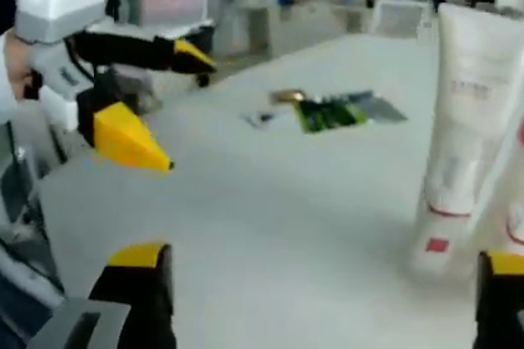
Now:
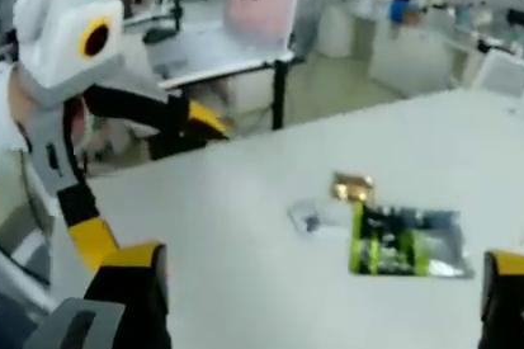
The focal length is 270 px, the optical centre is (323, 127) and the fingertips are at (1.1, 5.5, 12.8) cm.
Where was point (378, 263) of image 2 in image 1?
[326, 124]
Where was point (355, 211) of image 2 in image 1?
[295, 105]
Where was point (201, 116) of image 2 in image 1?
[186, 48]
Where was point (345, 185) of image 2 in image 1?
[282, 94]
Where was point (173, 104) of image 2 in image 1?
[158, 42]
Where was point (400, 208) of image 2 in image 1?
[329, 97]
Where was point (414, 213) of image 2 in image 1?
[341, 97]
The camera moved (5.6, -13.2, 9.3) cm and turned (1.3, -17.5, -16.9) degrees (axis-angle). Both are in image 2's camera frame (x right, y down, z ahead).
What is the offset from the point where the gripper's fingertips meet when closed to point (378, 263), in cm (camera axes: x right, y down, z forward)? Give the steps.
Match in image 1: (326, 124)
Lens distortion: too large to triangulate
Estimated depth ≈ 27.7 cm
Right of the camera ≈ 6.3 cm
Down from the camera ≈ 15.6 cm
From the fingertips = (right, down, depth) - fingertips = (6.3, 15.6, 27.7) - (1.1, 5.5, 12.8) = (5.2, 10.1, 14.9) cm
If I closed now, would that point be between the fingertips? no
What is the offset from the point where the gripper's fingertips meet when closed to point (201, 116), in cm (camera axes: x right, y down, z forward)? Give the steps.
Match in image 1: (186, 48)
Lens distortion: too large to triangulate
Estimated depth ≈ 22.0 cm
Right of the camera ≈ -10.8 cm
Down from the camera ≈ -1.0 cm
From the fingertips = (right, down, depth) - fingertips = (-10.8, -1.0, 22.0) - (1.1, 5.5, 12.8) = (-11.9, -6.5, 9.2) cm
If I closed now, would that point be between the fingertips? no
